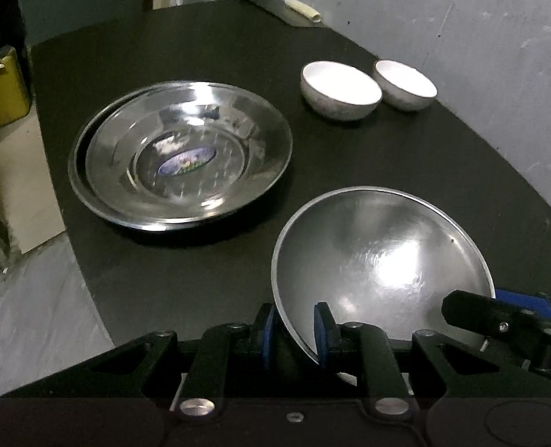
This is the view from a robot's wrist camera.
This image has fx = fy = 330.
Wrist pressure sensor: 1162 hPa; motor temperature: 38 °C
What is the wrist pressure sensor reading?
1162 hPa

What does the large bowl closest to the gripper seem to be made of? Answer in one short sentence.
It seems to be made of shiny metal.

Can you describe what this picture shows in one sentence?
A black gripper is at a metal bowl on a dark table, with more shiny metal dishware and two small white bowls further back.

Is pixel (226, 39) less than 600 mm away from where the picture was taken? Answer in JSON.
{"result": true}

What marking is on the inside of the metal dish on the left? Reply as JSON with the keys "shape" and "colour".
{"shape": "oval", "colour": "purple"}

